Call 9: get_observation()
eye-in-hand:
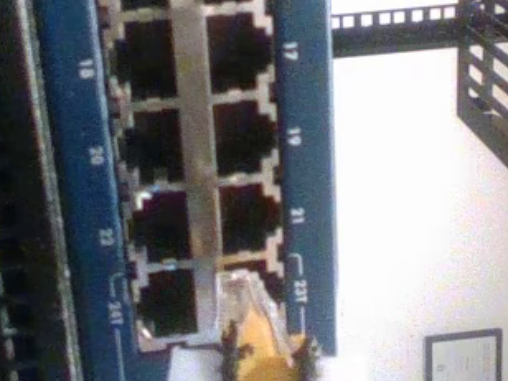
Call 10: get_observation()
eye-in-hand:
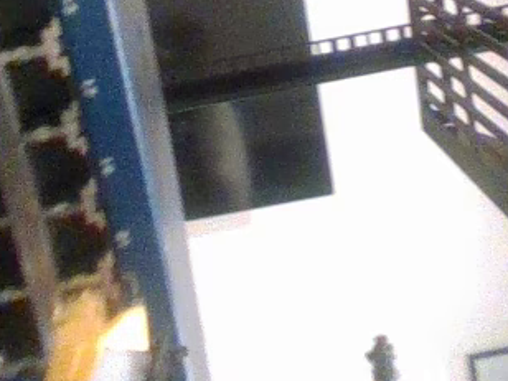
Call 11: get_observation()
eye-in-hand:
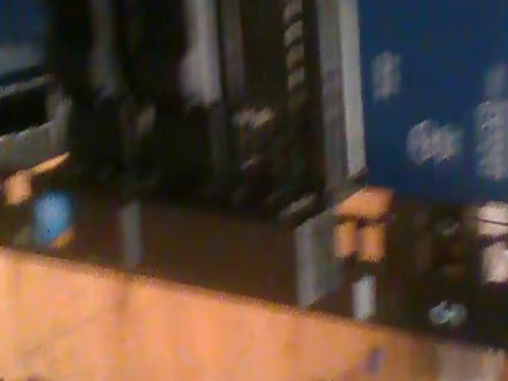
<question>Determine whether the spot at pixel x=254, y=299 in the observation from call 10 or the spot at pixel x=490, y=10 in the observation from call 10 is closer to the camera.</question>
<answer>Looking at the spot at pixel x=254, y=299 in the observation from call 10 and the spot at pixel x=490, y=10 in the observation from call 10, what sits nearer the lens is the spot at pixel x=490, y=10 in the observation from call 10.</answer>
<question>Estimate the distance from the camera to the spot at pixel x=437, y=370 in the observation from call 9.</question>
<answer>As far as I can tell, the spot at pixel x=437, y=370 in the observation from call 9 is 3248 millimeters from the camera.</answer>
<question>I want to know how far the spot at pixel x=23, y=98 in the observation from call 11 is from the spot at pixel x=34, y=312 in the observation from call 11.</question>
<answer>The distance from the spot at pixel x=23, y=98 in the observation from call 11 to the spot at pixel x=34, y=312 in the observation from call 11 is 946 millimeters.</answer>
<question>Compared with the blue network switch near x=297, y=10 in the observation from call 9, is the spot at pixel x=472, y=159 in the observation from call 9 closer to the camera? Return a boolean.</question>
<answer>False</answer>
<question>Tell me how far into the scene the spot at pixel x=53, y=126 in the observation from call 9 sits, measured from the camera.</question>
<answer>The range from the camera to the spot at pixel x=53, y=126 in the observation from call 9 is 152 millimeters.</answer>
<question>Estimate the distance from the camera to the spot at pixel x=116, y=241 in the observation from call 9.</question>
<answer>The depth of the spot at pixel x=116, y=241 in the observation from call 9 is 161 millimeters.</answer>
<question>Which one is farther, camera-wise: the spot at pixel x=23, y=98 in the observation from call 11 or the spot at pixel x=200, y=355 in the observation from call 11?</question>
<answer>Of the spot at pixel x=23, y=98 in the observation from call 11 and the spot at pixel x=200, y=355 in the observation from call 11, the more remote from the camera is the spot at pixel x=200, y=355 in the observation from call 11.</answer>
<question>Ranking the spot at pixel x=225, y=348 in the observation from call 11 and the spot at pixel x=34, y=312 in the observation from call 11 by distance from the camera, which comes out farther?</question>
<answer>Of the spot at pixel x=225, y=348 in the observation from call 11 and the spot at pixel x=34, y=312 in the observation from call 11, the one with the larger depth is the spot at pixel x=225, y=348 in the observation from call 11.</answer>
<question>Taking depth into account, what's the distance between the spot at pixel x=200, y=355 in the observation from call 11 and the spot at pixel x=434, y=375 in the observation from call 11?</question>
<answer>Measured in 3D, the distance from the spot at pixel x=200, y=355 in the observation from call 11 to the spot at pixel x=434, y=375 in the observation from call 11 is 1231 millimeters.</answer>
